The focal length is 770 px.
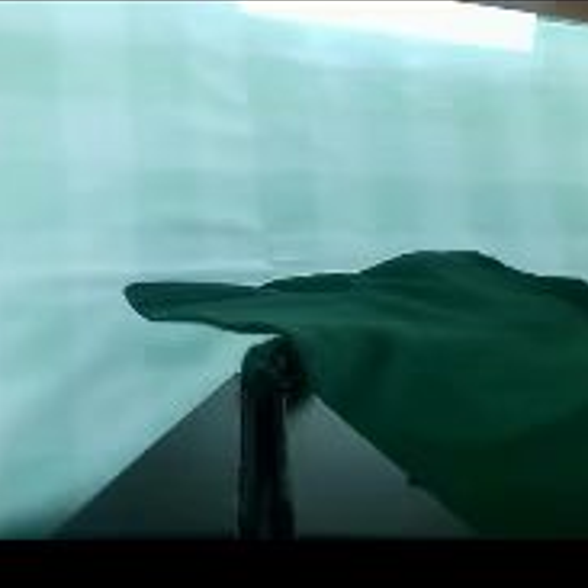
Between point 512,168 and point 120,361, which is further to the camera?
point 512,168

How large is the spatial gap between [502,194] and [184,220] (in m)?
0.235

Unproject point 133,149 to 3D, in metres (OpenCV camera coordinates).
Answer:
(-0.094, -0.085, 0.450)

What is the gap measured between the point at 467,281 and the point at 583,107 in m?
0.196

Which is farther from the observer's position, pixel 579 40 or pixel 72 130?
pixel 579 40

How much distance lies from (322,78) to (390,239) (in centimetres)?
11.7

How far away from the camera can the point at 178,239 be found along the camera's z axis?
17.61 inches

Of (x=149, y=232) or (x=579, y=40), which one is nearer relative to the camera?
(x=149, y=232)

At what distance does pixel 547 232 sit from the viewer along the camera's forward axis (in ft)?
1.828

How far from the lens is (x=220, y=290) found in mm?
447

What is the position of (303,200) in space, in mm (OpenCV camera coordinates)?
(6, -59, 486)

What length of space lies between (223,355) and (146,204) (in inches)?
3.87

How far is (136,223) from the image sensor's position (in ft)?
1.443

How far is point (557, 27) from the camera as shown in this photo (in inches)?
23.78

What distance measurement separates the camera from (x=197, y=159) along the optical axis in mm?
465

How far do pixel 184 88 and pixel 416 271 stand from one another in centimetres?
18.7

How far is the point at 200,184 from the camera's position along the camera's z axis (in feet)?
1.514

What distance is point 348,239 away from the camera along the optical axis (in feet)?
1.616

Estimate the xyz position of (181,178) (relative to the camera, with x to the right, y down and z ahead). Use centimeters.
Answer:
(-6.7, -6.9, 45.8)

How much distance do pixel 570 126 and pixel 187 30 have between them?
0.300m

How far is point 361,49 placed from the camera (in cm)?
52.9
